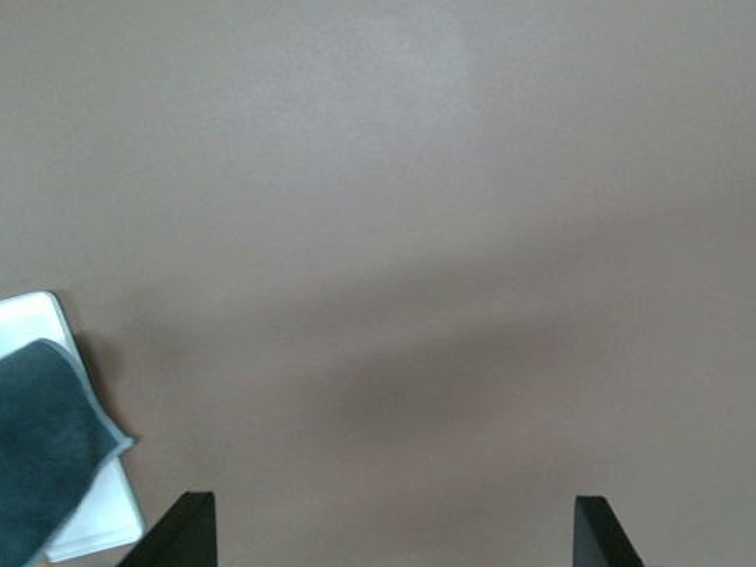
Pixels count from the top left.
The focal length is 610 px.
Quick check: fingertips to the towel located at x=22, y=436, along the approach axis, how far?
I'd say 10.6in.

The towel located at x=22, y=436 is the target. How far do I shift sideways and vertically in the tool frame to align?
Move 11.6in to the left and 3.2in down.

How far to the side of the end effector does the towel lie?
About 11.6in to the left.

